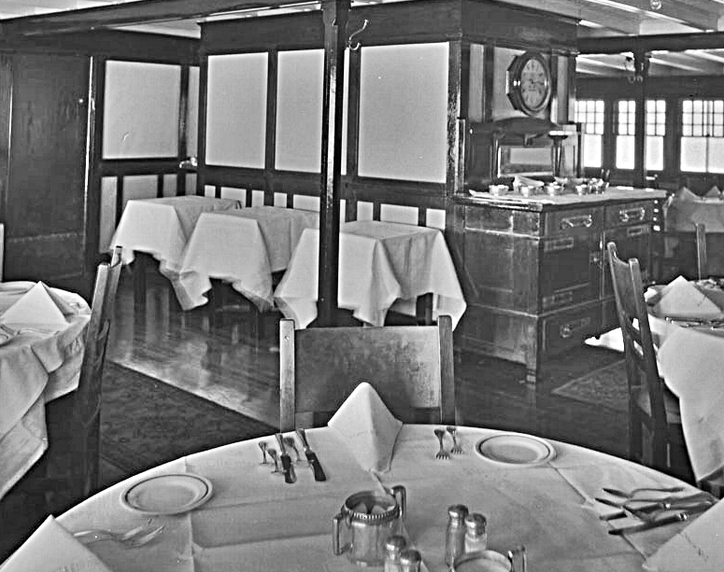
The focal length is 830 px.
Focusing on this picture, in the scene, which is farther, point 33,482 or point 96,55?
point 96,55

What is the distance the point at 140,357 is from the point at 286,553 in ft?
11.5

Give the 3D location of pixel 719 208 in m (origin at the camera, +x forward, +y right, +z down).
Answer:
(8.00, 3.47, -0.75)

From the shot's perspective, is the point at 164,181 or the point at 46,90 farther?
the point at 164,181

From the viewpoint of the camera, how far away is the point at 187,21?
594 cm

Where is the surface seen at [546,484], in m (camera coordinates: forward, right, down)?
(1.47, 0.33, 0.35)

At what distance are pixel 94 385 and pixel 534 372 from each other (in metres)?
2.59

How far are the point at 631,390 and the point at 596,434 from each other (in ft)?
2.29

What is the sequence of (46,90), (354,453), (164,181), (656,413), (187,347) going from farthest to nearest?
1. (164,181)
2. (187,347)
3. (46,90)
4. (656,413)
5. (354,453)

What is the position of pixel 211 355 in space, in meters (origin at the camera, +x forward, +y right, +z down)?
(4.68, -0.84, 0.38)

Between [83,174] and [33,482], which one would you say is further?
[83,174]

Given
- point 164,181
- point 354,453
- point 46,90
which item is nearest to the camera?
point 354,453

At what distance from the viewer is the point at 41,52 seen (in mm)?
3893

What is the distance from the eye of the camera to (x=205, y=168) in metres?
6.33

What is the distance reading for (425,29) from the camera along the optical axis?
17.1 feet

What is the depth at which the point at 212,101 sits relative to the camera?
239 inches

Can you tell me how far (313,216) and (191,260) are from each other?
2.90ft

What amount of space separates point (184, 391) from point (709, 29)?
4.54m

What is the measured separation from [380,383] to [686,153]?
8.89 meters

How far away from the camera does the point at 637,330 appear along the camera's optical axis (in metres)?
2.82

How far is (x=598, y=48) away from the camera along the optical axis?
6553mm

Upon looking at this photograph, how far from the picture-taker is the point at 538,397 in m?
4.12

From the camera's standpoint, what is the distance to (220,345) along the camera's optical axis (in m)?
4.89
